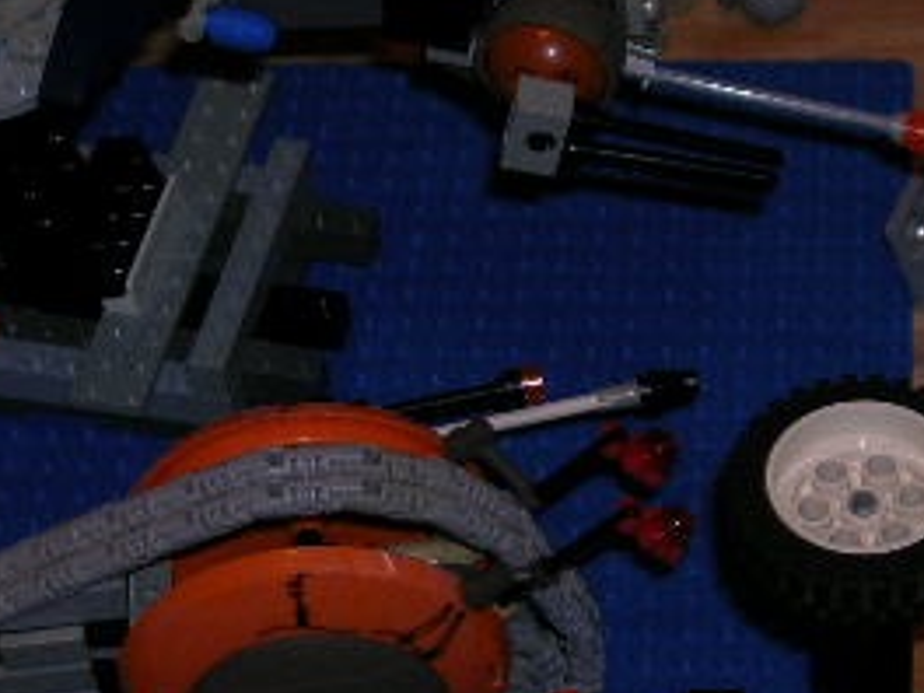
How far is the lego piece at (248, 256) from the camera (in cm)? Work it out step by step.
Edge pixels: (294, 140), (206, 374)
True span ≈ 5.3 cm
Apparent span = √((294 - 206)² + (374 - 140)²) = 250 px
Focal length ≈ 3230 px
Distance from the camera = focal length · true span / apparent span = 3230 · 5.3 / 250 = 68.5 cm
